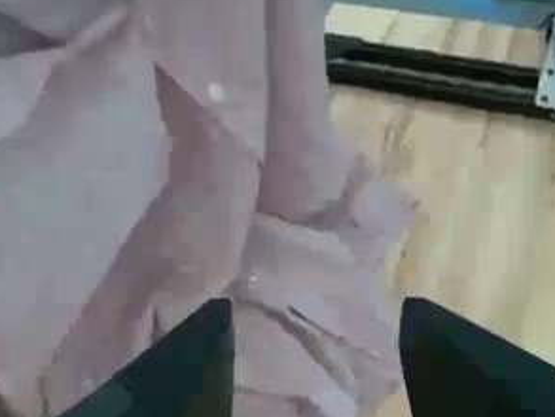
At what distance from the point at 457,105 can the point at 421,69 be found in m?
0.08

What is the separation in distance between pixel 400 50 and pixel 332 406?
54.1 centimetres

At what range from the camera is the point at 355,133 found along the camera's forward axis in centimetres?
79.4

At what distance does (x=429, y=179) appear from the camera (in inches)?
28.81

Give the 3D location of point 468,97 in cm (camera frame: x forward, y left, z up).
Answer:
(80.5, -24.8, 14.4)

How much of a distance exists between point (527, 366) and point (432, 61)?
0.83 metres

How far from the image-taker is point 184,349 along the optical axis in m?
0.08

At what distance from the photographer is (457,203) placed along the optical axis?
70.1cm

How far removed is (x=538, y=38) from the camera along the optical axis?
34.68 inches

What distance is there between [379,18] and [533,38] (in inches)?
8.80

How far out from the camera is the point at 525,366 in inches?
3.08

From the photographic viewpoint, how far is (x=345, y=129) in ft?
2.63

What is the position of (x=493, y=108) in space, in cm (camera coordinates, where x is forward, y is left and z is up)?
(79.6, -27.8, 12.8)

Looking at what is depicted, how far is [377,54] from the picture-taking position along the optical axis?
879 mm

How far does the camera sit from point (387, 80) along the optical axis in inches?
33.07

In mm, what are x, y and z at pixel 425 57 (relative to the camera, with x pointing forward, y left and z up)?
(863, -205, 210)
